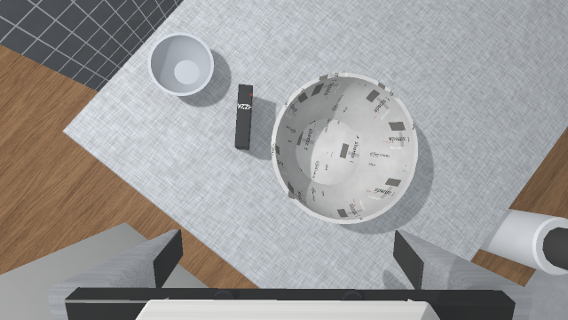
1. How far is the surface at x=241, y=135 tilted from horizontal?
Around 0°
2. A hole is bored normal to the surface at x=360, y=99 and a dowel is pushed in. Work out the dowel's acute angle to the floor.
Around 23°
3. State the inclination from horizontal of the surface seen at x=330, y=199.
Around 61°
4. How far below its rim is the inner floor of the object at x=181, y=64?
Around 1.2 inches
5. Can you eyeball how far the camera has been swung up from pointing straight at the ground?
Around 6°
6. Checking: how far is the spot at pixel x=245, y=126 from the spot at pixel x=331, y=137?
Around 5.3 inches
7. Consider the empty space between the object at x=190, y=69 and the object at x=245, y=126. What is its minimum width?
Around 1.5 inches
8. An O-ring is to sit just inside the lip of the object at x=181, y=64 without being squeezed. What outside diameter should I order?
Around 3.0 inches
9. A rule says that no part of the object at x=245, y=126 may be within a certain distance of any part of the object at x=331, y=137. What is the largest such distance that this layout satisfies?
Around 1.3 inches
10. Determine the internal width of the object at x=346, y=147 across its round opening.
Around 6.7 inches
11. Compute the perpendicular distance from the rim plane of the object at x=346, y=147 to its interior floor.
Around 3.2 inches
